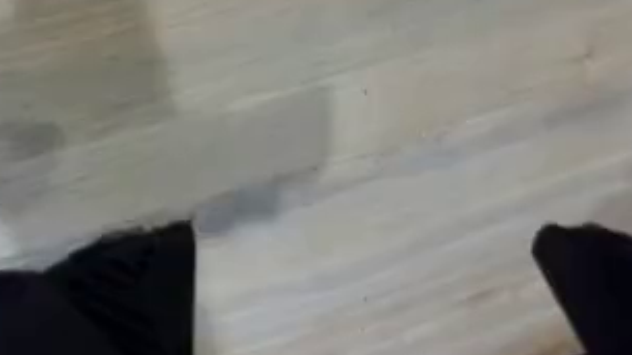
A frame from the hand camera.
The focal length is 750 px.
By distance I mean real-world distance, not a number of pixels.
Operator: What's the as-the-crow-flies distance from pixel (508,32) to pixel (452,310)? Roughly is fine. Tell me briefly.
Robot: Somewhere around 168 mm.
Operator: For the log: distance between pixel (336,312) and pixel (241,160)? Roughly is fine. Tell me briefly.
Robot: I'd say 112 mm.
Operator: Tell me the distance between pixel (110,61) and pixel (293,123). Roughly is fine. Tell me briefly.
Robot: Best guess: 104 mm.
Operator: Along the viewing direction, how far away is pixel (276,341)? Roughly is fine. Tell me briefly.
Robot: About 436 mm from the camera.
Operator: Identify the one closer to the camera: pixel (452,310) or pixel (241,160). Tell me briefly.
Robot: Pixel (241,160) is nearer.
